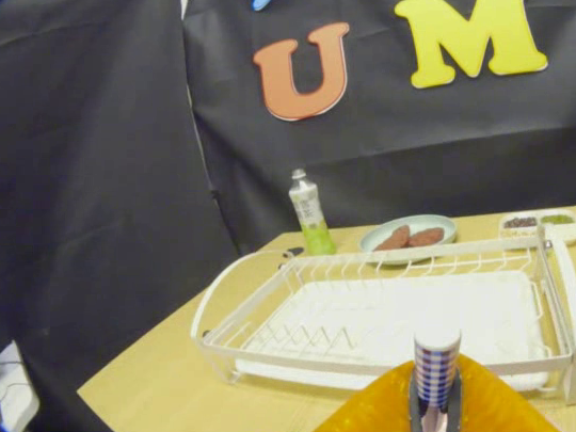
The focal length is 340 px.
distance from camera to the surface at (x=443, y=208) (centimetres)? 82.8 centimetres
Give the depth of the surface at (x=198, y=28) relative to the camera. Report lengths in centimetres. 102.9 centimetres
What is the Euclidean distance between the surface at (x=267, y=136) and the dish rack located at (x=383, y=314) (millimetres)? 757 millimetres
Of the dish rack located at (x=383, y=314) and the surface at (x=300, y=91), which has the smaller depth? the dish rack located at (x=383, y=314)
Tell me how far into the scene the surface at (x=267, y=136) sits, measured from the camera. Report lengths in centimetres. 103.7 centimetres
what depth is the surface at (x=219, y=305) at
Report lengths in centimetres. 70.0 centimetres
